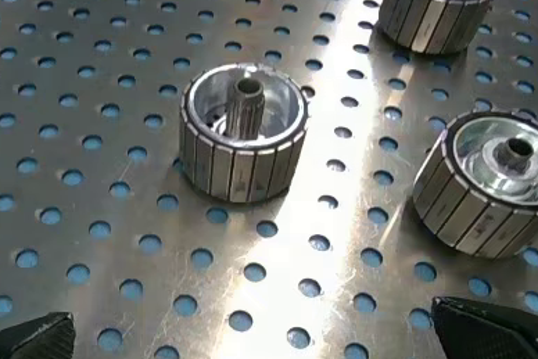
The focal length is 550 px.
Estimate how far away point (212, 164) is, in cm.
15.7
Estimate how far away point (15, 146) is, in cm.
17.9
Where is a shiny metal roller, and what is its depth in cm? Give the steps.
Position in the image: (243, 110)
Endpoints: (244, 64), (244, 201)
Size in the image = 201 - 64 = 137 px
Actual size: about 4.1 cm
Depth = focal length * actual size / size in the image = 550 * 4.1 / 137 = 16.5 cm
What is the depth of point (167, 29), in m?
0.217
